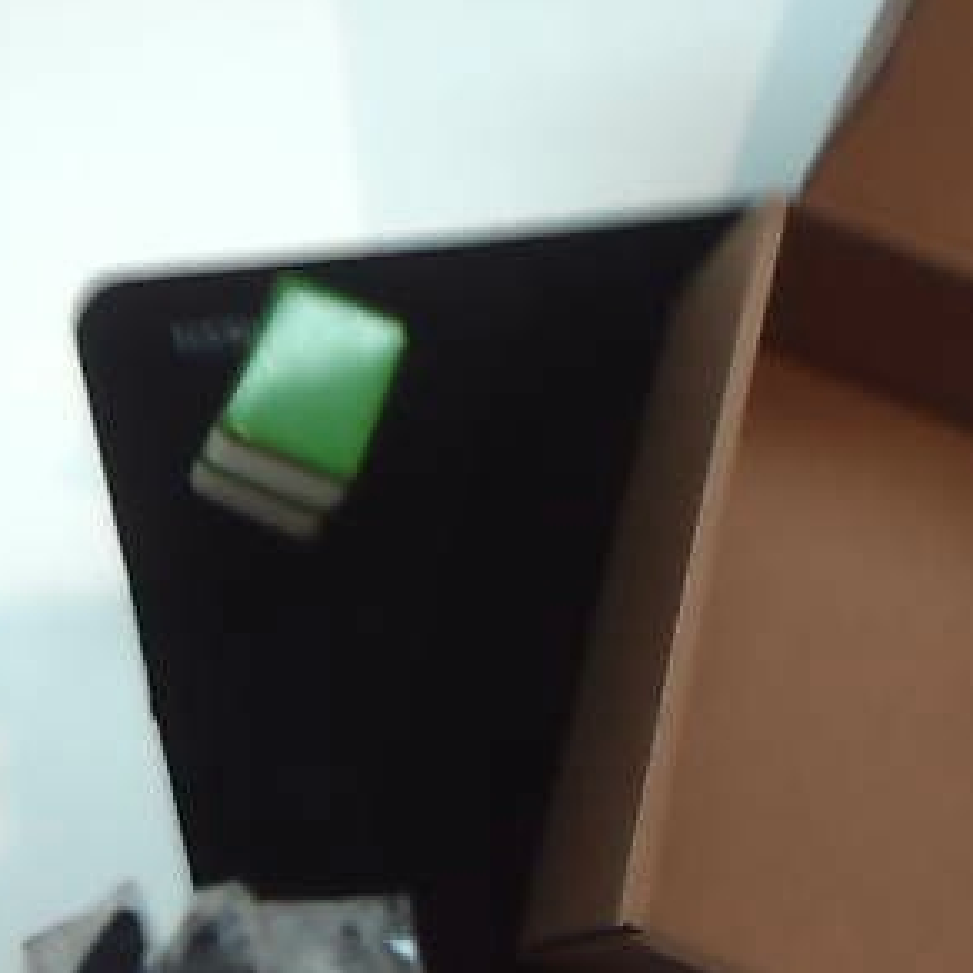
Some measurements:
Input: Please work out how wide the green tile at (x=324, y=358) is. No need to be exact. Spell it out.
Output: Thirty-two millimetres
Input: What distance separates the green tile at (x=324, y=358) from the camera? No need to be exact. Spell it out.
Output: Three hundred forty-five millimetres
